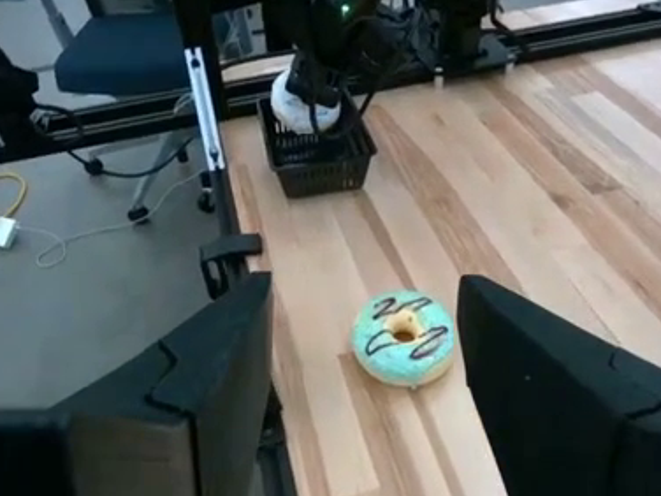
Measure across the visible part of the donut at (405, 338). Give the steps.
Real span ≈ 7.8 cm
Edges: (403, 291), (403, 386)
Span in pixels = 386 − 291 = 95 px
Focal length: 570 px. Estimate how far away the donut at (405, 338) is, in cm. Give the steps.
Depth = focal length × real span ÷ span in pixels = 570 × 7.8 ÷ 95 = 46.8 cm
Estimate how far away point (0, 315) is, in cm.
176.2
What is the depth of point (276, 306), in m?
0.51
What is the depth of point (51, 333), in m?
1.70
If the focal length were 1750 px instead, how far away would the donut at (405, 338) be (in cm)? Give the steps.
Depth = focal length × real span ÷ span in pixels = 1750 × 7.8 ÷ 95 = 143.7 cm
